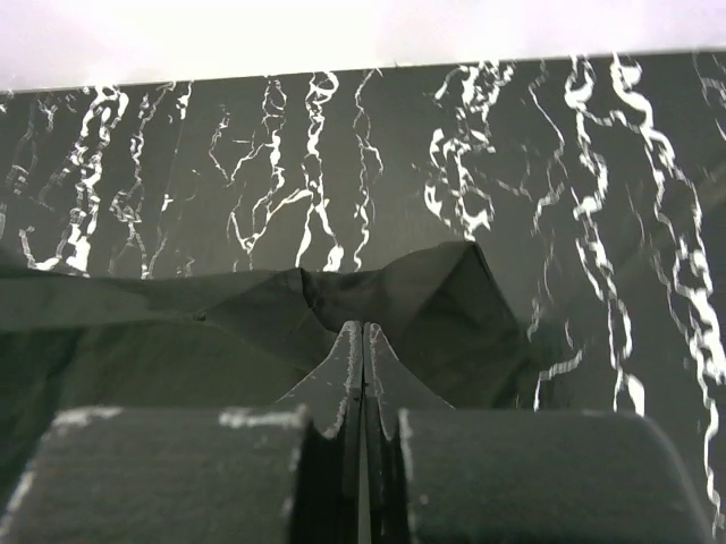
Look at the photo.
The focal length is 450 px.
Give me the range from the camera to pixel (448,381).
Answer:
11.5 inches
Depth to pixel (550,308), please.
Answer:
12.2 inches
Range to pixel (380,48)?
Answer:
15.0 inches
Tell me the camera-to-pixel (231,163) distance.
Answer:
15.1 inches
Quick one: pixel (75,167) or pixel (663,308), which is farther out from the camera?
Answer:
pixel (75,167)
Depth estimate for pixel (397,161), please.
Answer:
14.4 inches
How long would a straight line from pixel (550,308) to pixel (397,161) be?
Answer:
6.5 inches
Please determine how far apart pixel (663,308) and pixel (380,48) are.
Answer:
11.9 inches
